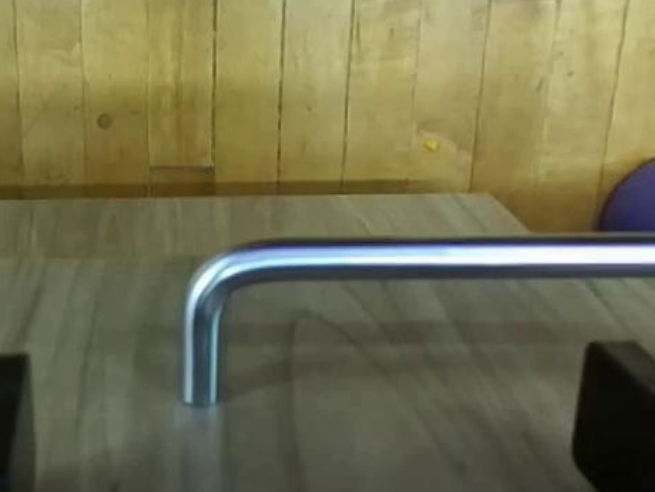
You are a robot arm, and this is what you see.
A string stretched from pixel [254, 196] to pixel [481, 207] would measure 20.2 cm.
The actual distance between pixel [581, 126] and pixel [25, 151] is close to 49.3 cm.
The photo places pixel [481, 207] at a depth of 85.2 cm.
The camera is separated from pixel [233, 192] by 93.4 cm.
